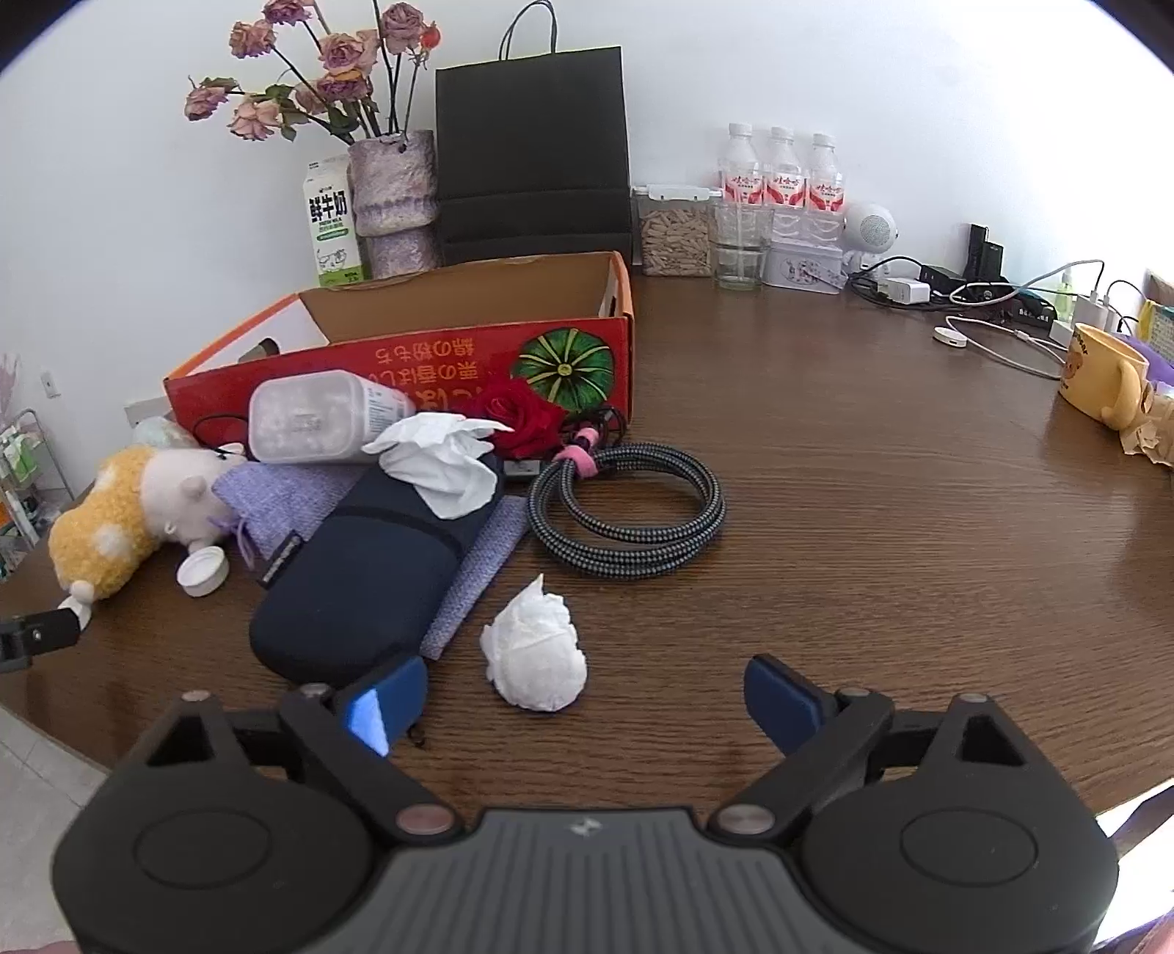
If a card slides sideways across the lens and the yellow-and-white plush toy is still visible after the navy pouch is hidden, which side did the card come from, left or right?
Right
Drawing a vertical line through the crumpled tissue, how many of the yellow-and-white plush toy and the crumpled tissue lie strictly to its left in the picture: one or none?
One
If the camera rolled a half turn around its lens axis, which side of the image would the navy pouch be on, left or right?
Right
